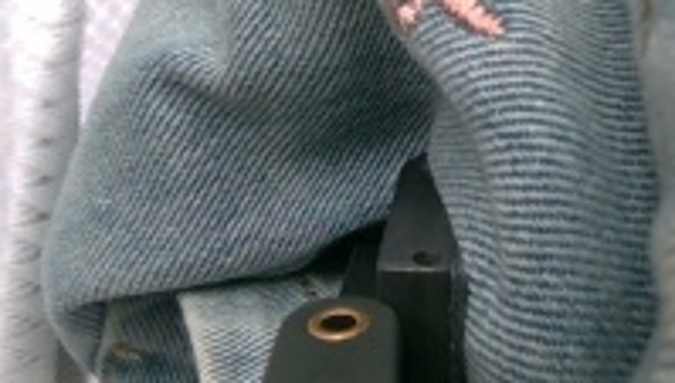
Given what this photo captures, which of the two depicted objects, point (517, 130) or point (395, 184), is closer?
point (517, 130)

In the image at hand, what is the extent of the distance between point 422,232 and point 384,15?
0.080 ft

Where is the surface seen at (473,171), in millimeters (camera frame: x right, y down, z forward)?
(15, -2, 80)

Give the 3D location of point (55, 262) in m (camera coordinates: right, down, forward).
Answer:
(-0.037, 0.009, 0.106)

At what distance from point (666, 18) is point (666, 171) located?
1.5 cm

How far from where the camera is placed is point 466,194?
0.08 meters

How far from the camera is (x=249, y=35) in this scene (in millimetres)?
88

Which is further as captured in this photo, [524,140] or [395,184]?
[395,184]

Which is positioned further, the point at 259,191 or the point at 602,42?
the point at 259,191

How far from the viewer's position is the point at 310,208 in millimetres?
95

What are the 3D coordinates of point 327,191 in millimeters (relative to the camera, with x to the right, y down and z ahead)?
(-1, 0, 95)

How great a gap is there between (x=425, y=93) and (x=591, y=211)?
0.089 ft

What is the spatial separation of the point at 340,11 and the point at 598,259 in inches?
1.59

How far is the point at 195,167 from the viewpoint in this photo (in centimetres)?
9.5

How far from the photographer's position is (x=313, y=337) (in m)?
0.07

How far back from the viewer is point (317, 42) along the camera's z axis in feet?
0.28

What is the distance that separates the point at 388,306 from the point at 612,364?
0.02 metres

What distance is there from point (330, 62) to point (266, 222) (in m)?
0.02

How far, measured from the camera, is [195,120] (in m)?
0.09

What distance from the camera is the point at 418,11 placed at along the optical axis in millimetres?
78

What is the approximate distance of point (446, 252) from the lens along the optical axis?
0.258 feet
